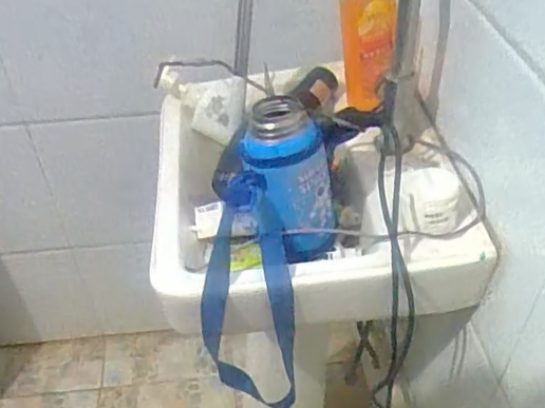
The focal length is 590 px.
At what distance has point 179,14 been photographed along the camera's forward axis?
1.040 metres

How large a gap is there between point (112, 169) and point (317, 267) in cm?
65.1

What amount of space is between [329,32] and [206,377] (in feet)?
2.549

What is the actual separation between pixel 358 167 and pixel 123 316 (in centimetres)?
88.8

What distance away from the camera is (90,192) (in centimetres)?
115.9

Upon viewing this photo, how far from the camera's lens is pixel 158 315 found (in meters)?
1.393

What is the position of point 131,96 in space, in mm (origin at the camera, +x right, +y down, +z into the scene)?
(-233, -176, 986)

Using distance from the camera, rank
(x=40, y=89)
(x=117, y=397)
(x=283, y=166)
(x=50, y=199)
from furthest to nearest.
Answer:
(x=117, y=397) → (x=50, y=199) → (x=40, y=89) → (x=283, y=166)

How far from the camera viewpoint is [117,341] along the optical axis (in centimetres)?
140.7

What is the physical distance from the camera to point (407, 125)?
710 mm

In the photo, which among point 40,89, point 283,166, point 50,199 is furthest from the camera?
point 50,199

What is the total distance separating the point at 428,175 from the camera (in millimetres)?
592

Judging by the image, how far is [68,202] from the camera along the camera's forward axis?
1.175 metres

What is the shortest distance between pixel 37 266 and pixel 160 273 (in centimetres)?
84.0

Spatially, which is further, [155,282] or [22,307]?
[22,307]

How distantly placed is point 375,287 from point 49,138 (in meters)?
0.737

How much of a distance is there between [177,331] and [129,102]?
627 mm

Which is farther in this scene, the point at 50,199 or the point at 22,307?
the point at 22,307

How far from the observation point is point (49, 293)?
136.0 centimetres

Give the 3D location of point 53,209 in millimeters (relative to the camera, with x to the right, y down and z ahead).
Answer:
(-441, 12, 1182)

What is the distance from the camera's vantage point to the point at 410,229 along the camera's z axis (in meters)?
0.589

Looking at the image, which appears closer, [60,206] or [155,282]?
[155,282]

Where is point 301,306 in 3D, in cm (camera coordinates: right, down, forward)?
(3.0, 10.6, 59.9)
